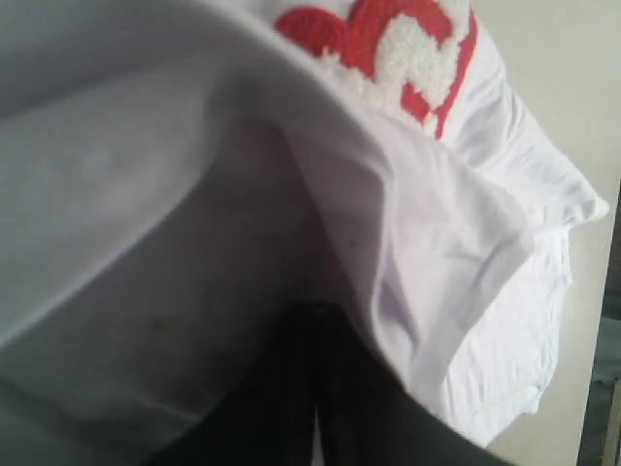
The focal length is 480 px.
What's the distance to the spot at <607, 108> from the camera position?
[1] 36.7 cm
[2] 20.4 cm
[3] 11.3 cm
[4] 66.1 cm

[4]

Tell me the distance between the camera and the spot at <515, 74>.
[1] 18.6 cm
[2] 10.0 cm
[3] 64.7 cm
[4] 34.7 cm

[4]

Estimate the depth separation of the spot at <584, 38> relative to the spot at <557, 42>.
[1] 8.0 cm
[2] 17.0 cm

[1]

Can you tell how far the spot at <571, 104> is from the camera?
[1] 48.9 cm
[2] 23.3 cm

[1]

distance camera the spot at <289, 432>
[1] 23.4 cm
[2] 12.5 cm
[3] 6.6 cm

[3]

